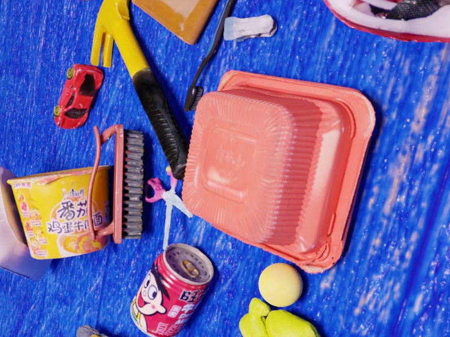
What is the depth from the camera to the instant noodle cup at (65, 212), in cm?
75.9
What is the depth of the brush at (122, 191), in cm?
69.8
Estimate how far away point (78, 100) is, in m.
0.787
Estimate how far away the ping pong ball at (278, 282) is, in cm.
52.0
